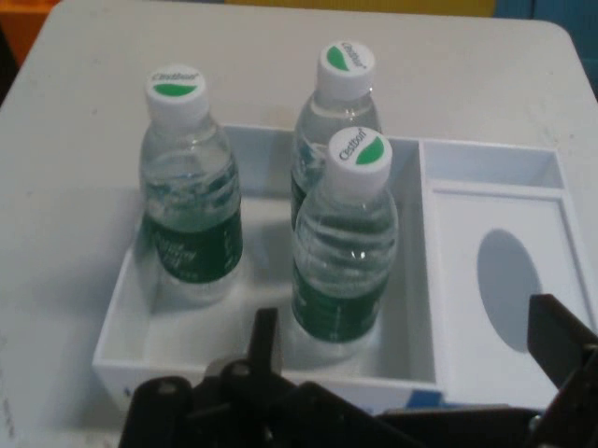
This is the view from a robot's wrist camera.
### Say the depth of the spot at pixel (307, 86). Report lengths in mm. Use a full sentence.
Relative to the camera, the spot at pixel (307, 86) sits at a depth of 595 millimeters.

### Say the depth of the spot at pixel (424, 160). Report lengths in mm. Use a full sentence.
Relative to the camera, the spot at pixel (424, 160) sits at a depth of 417 millimeters.

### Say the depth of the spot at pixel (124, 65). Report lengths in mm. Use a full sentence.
Relative to the camera, the spot at pixel (124, 65) sits at a depth of 601 millimeters.

